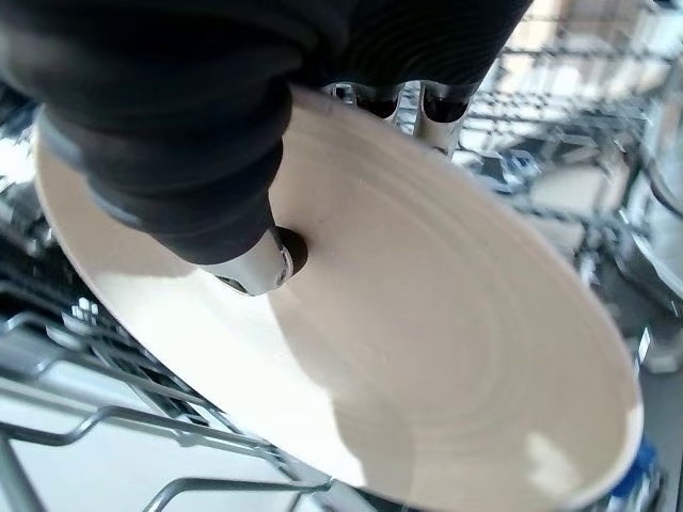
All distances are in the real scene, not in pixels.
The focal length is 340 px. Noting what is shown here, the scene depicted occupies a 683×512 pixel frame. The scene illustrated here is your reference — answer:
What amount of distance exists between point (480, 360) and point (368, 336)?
4.7 centimetres

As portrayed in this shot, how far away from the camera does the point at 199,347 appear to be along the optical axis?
17.9 centimetres

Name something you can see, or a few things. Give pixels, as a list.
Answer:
- cream plate (448, 353)

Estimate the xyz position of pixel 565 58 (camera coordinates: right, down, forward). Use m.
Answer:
(0.228, -0.205, 0.322)

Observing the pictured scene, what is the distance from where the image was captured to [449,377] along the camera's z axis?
0.118 m

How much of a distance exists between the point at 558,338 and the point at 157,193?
8.2cm

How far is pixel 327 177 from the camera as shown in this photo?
0.082 meters

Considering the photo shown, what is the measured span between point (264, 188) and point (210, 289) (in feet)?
0.379

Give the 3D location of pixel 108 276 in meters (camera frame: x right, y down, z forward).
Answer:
(-0.094, 0.002, 0.146)

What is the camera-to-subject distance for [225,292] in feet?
0.542

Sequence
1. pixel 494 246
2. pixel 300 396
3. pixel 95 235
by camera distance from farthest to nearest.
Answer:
pixel 300 396, pixel 95 235, pixel 494 246

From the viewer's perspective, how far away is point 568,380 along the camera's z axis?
0.079 m

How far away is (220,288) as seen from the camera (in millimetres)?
165

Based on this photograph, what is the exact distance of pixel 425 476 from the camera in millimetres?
152

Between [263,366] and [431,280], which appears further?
[263,366]

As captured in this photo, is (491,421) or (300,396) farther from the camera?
(300,396)

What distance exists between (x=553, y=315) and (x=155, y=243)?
0.142m

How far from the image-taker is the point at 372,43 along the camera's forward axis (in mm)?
63
